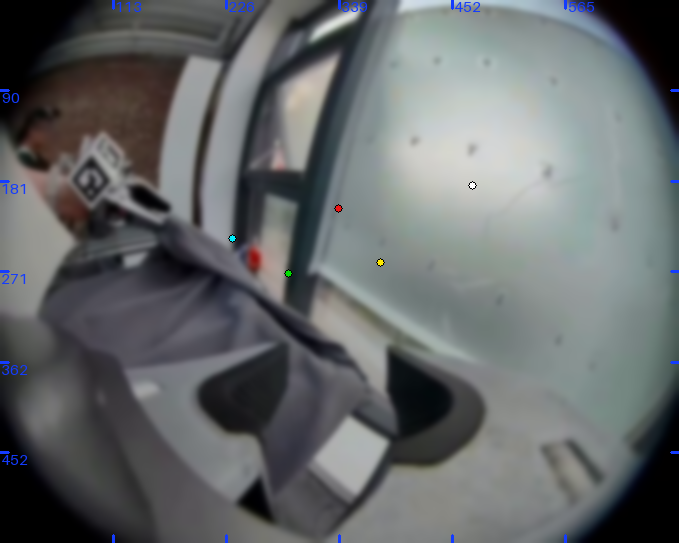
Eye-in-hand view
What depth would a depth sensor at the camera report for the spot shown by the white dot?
27.5 cm
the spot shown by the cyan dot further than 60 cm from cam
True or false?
true
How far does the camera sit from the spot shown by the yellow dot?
47.9 cm
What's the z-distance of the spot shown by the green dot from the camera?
64.8 cm
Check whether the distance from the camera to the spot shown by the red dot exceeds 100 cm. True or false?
false
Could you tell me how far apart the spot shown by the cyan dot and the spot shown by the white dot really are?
151.1 cm
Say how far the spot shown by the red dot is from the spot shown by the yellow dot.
24.4 cm
